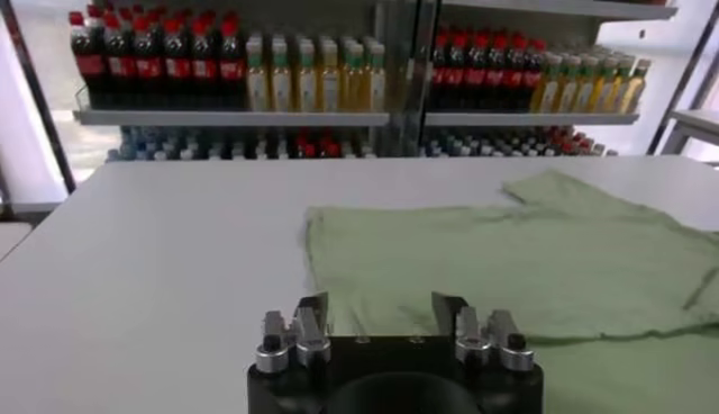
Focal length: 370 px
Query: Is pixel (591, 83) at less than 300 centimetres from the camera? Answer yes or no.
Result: Yes.
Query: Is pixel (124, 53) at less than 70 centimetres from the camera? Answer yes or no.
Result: No.
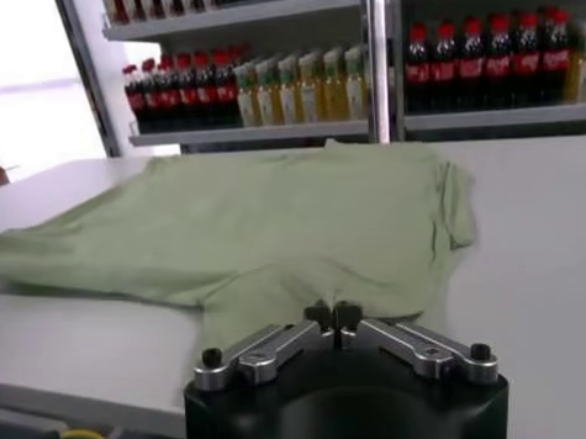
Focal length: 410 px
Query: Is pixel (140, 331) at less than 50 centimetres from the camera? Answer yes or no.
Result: Yes.
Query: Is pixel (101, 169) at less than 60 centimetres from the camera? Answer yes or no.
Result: No.
